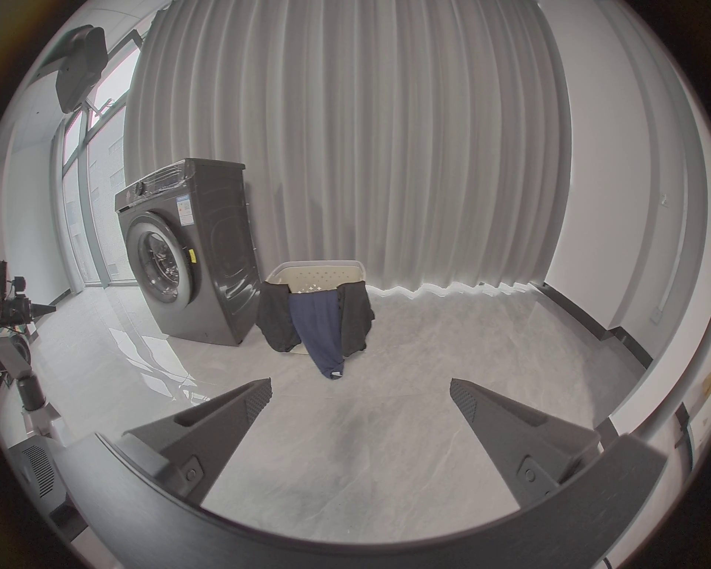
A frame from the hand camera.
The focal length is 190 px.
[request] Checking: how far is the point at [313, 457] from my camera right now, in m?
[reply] 0.446 meters
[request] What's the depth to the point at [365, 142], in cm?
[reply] 88.5 centimeters
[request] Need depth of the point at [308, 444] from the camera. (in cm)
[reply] 48.4 centimeters
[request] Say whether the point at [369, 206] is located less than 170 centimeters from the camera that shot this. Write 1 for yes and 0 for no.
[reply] 1
